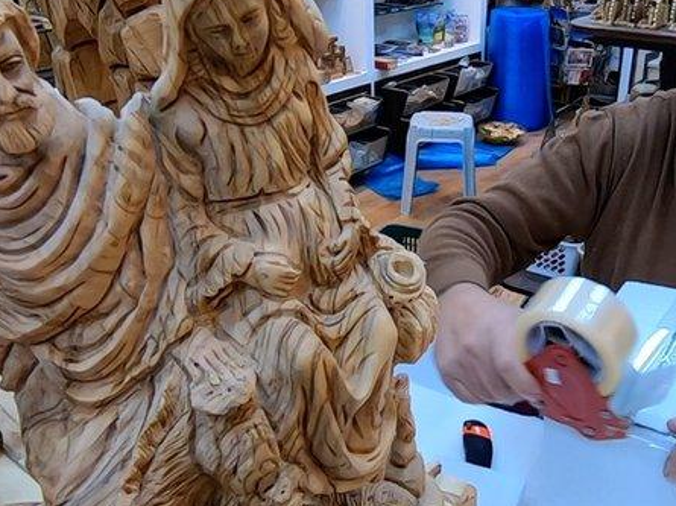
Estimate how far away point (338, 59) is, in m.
4.715
